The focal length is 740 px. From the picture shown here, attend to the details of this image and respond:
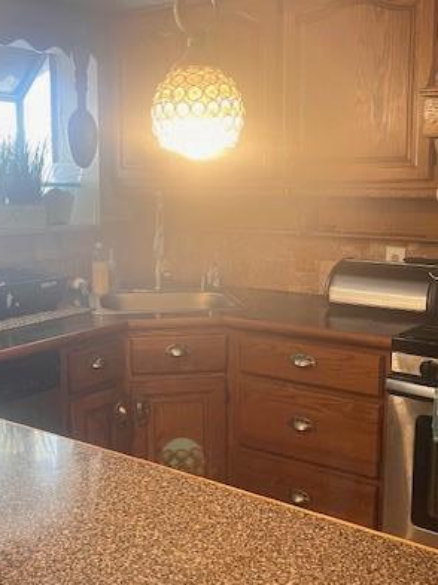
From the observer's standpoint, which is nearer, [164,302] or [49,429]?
[49,429]

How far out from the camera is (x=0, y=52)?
3.40 meters

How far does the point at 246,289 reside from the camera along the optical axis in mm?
3315

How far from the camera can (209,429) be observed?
9.10 ft

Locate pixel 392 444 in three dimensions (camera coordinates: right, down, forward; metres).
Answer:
(0.54, 0.48, 2.35)

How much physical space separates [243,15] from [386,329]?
4.39ft

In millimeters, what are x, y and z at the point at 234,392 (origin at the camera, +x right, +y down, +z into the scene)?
(57, 366, 2727)

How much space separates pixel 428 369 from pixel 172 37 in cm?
172

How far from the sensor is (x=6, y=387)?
216 centimetres

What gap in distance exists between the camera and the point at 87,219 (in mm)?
3365

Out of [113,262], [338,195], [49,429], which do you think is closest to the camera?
[49,429]

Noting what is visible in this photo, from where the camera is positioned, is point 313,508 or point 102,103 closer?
point 313,508

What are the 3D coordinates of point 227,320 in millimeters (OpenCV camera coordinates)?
(29, 102, 2685)

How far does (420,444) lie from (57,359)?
1.16 metres

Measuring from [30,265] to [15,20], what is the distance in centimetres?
97

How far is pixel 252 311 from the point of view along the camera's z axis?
2.78 metres

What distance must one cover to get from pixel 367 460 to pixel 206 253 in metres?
1.36

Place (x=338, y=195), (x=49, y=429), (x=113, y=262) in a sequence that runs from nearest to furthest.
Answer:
1. (x=49, y=429)
2. (x=338, y=195)
3. (x=113, y=262)

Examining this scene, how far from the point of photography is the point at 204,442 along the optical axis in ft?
9.12

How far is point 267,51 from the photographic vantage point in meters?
2.86

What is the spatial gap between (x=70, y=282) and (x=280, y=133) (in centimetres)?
104

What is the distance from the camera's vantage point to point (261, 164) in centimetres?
295

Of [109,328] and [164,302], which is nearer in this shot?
[109,328]
